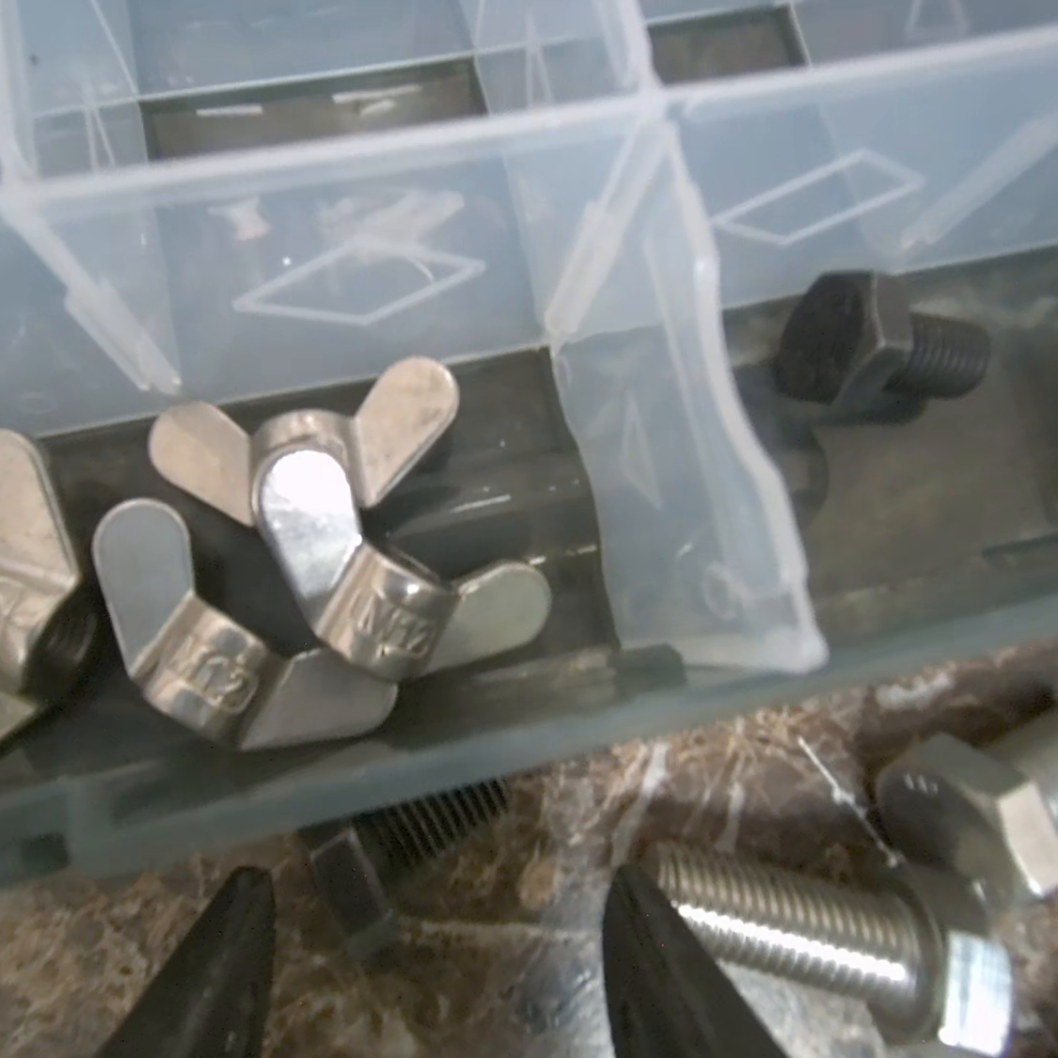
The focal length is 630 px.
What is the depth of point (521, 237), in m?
0.089
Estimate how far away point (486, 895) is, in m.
0.113
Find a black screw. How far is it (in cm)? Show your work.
Location: (871, 357)
Edge pixels: (793, 310), (953, 398)
Apparent size = √((953 − 793)² + (398 − 310)²) = 183 px
Physical size ≈ 3.3 cm
Depth = focal length × physical size ÷ apparent size = 630 × 3.3 ÷ 183 = 11.4 cm
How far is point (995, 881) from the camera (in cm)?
9.8
